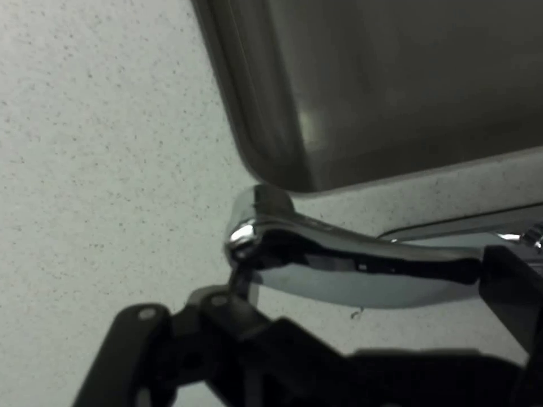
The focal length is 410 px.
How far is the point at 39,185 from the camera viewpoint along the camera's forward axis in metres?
0.285

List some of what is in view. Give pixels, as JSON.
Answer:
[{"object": "spout", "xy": [352, 256]}]

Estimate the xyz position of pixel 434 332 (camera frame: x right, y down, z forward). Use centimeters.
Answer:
(12.6, 9.9, 31.6)

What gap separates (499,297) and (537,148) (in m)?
0.157

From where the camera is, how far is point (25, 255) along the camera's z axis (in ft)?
1.022

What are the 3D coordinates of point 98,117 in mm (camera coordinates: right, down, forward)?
(-107, -53, 261)

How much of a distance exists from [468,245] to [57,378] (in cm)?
35.1

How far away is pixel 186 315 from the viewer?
4.62 inches

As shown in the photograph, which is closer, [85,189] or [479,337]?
[85,189]

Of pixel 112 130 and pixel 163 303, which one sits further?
pixel 163 303

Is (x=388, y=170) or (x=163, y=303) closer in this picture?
(x=388, y=170)

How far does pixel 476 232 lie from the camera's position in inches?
10.42

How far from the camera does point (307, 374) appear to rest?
81 mm

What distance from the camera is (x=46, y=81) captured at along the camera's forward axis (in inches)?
9.99

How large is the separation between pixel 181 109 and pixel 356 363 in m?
0.206

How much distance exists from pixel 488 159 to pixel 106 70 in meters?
0.240

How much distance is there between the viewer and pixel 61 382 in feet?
1.205

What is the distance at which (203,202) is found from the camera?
0.281 meters
